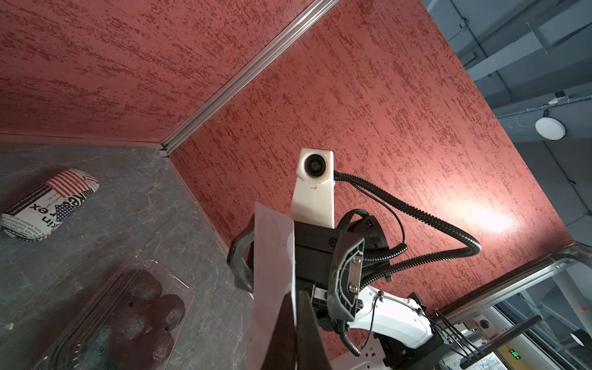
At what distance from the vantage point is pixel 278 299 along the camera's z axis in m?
0.101

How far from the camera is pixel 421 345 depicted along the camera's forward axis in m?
0.374

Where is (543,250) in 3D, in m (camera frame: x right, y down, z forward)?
(0.776, 0.192, 0.680)

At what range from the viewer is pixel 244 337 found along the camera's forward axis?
609 mm

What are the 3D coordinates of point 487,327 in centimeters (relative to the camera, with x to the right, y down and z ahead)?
(60.0, 41.8, 68.7)

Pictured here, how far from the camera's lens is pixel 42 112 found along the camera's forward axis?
40.8cm

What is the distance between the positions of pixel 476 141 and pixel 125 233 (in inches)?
38.47

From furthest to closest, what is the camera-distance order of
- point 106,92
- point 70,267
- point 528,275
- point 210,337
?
point 528,275
point 210,337
point 106,92
point 70,267

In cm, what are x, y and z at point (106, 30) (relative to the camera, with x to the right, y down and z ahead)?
(-31.9, -24.2, 35.6)

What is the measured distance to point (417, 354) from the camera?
373 millimetres

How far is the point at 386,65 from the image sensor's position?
0.674 meters

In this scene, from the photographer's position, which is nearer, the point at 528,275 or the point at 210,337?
the point at 210,337

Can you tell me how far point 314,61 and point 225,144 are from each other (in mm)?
412

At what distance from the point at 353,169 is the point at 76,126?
739 millimetres

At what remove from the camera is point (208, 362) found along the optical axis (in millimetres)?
487

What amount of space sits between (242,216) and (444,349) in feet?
2.138

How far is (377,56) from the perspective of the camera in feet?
2.213

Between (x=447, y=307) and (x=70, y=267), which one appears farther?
(x=447, y=307)

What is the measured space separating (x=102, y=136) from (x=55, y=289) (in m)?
0.372

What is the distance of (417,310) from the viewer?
39.6 cm

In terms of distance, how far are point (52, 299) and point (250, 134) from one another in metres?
0.588

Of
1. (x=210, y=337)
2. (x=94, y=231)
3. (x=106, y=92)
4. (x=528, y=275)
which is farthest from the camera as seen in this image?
(x=528, y=275)

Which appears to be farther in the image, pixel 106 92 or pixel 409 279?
pixel 409 279
